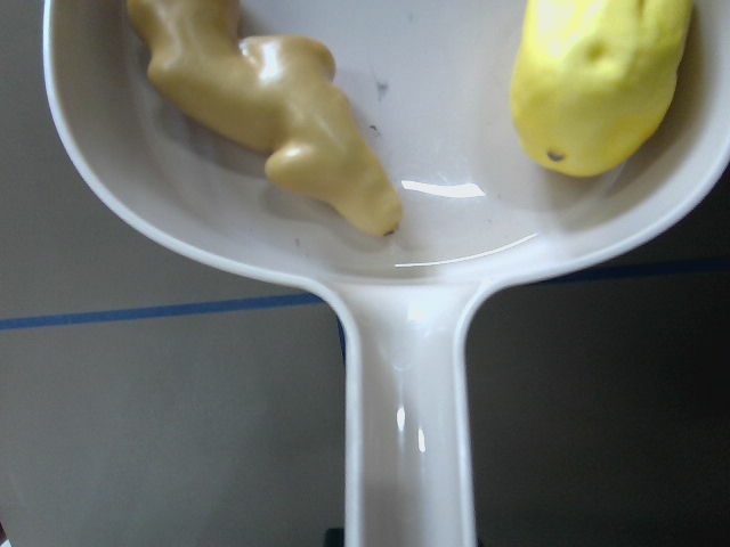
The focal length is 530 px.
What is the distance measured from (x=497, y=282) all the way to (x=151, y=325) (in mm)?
394

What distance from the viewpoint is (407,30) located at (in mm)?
203

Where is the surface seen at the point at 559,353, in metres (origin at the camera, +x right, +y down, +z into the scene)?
(0.155, 0.062, 0.425)

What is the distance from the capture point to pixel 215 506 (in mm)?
524

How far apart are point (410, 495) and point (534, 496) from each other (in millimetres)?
398

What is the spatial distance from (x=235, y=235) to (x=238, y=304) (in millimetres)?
271

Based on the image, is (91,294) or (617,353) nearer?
(617,353)

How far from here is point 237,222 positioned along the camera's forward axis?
194mm

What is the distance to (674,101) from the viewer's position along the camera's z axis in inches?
7.20

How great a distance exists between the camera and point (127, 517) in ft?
1.783

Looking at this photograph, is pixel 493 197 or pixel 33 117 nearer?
pixel 493 197

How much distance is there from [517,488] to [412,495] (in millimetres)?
390

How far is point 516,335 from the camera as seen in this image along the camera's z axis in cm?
42.5

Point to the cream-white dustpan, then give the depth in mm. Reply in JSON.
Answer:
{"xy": [411, 376], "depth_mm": 133}

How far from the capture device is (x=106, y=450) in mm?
519

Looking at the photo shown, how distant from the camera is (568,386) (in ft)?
1.419

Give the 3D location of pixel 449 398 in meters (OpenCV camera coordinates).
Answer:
(0.020, 0.029, 0.128)

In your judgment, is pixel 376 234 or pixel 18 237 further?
pixel 18 237
